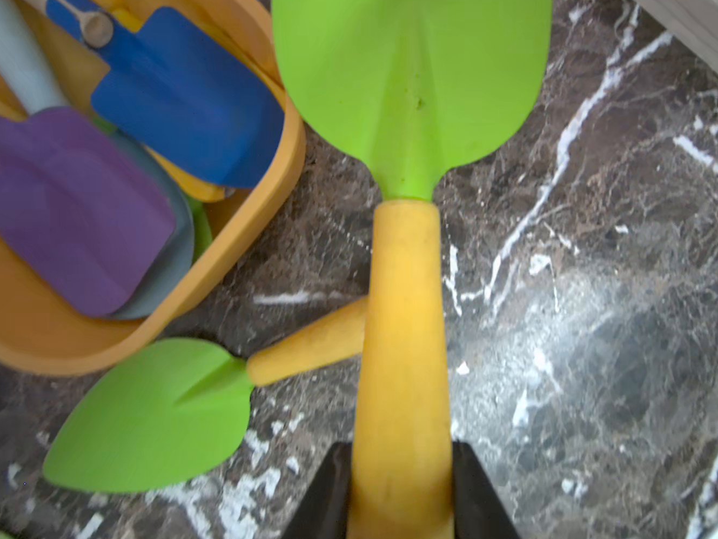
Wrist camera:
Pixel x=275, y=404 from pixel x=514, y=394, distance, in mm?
roughly 140 millimeters
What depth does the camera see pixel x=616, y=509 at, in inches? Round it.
roughly 8 inches
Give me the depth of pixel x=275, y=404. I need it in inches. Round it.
roughly 9 inches
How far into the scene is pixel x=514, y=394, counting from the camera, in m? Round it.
roughly 0.21 meters
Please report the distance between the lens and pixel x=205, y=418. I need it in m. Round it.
roughly 0.22 meters
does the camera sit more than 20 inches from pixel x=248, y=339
no
